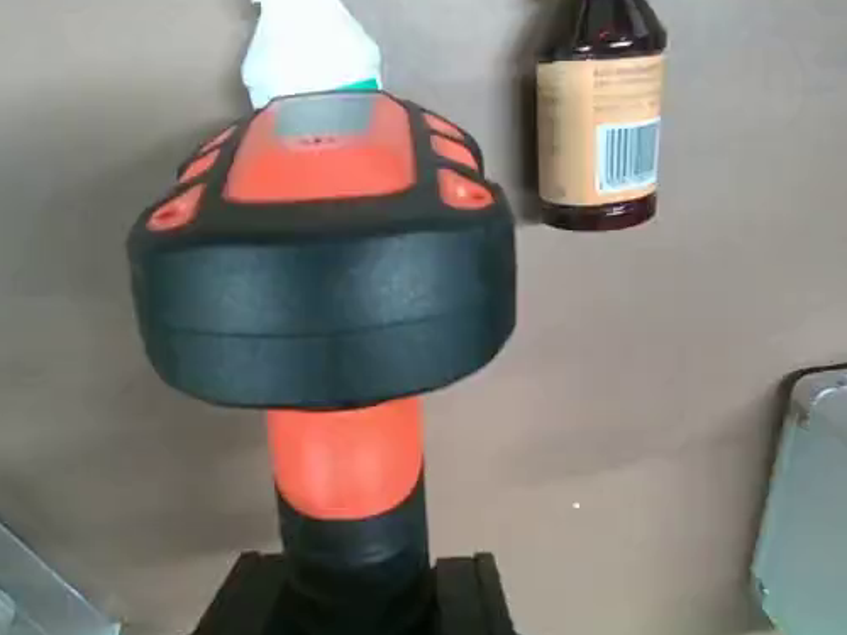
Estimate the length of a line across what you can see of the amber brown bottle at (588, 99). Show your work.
Physical size: about 4.2 cm
Edges: (536, 99), (661, 99)
Size in the image = 661 - 536 = 125 px
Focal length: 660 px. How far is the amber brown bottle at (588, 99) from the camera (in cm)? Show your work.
Distance from the camera = focal length * physical size / size in the image = 660 * 4.2 / 125 = 22.2 cm
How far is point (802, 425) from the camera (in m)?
0.322
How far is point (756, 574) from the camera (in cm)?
38.5
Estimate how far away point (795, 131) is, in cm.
27.2
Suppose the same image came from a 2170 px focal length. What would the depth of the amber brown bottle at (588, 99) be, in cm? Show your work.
Distance from the camera = focal length * physical size / size in the image = 2170 * 4.2 / 125 = 72.9 cm
